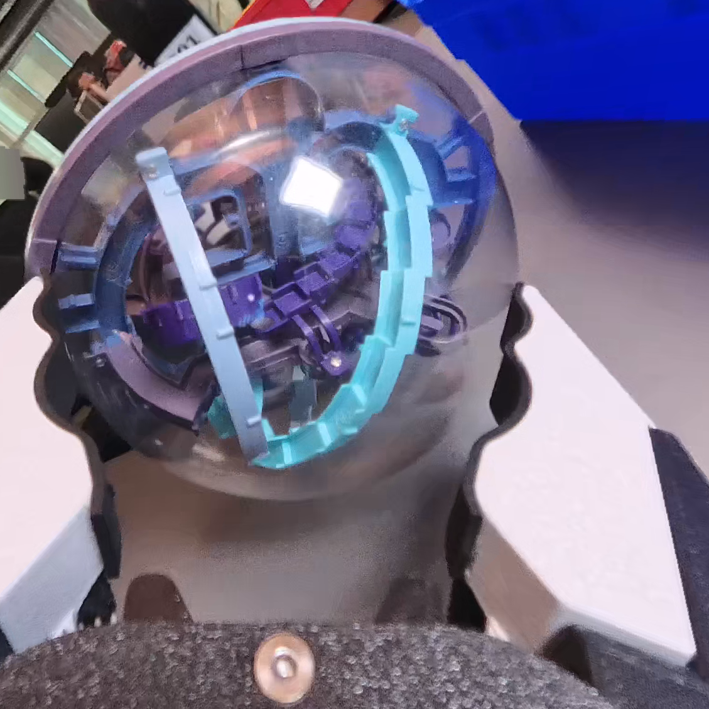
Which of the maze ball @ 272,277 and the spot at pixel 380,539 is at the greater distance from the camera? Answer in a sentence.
Between the maze ball @ 272,277 and the spot at pixel 380,539, the greater distance from the camera belongs to the spot at pixel 380,539.
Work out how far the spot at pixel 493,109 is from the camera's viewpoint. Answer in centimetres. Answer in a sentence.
The spot at pixel 493,109 lies at roughly 33.1 cm from the camera.
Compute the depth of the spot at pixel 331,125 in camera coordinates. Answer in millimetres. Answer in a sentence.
Seen from the camera, the spot at pixel 331,125 lies at a depth of 120 mm.
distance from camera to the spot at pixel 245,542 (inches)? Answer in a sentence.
Measured from the camera, the spot at pixel 245,542 is 9.5 in away.
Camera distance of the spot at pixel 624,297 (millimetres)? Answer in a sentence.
The camera is separated from the spot at pixel 624,297 by 187 mm.
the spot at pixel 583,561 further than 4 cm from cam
Yes
